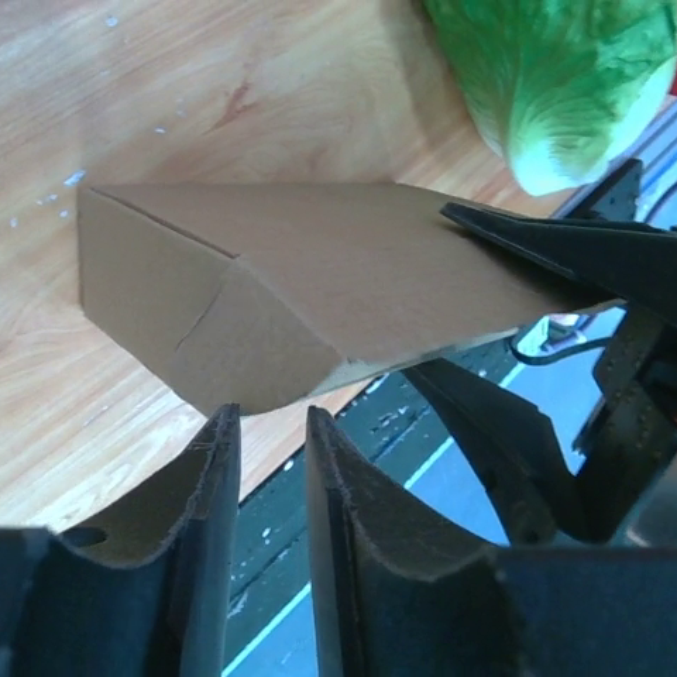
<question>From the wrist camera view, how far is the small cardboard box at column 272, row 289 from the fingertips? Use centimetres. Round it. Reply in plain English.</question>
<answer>Close to 3 cm.</answer>
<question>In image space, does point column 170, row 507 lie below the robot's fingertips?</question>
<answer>Yes.</answer>
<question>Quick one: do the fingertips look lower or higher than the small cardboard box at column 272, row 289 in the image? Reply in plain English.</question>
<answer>In the image, the fingertips appear lower than the small cardboard box at column 272, row 289.</answer>
